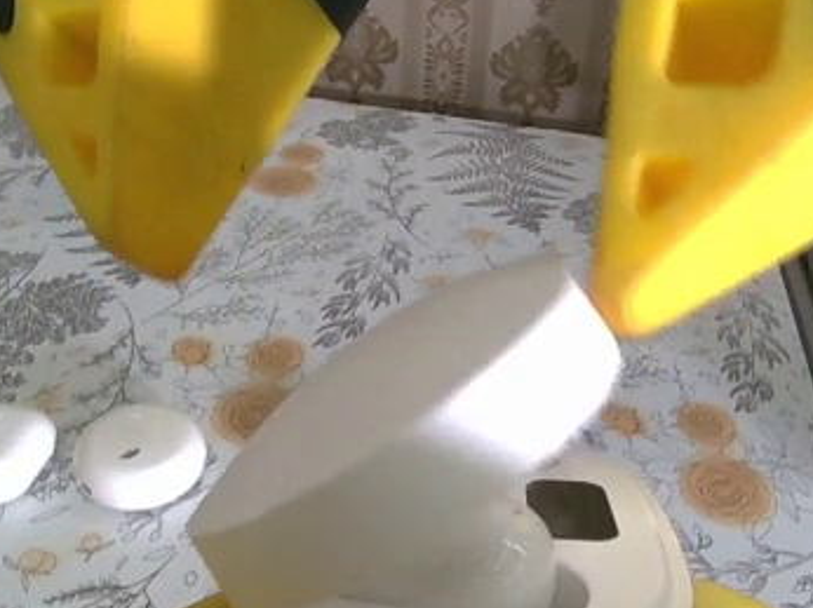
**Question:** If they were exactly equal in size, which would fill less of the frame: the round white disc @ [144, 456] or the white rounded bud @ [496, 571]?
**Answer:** The round white disc.

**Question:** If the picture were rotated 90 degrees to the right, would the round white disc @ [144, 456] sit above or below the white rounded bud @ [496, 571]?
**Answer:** Above.

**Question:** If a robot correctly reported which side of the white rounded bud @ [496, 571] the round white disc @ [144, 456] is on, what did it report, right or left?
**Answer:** Left.

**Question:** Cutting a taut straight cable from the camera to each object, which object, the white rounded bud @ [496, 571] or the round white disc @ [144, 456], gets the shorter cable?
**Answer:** The white rounded bud.

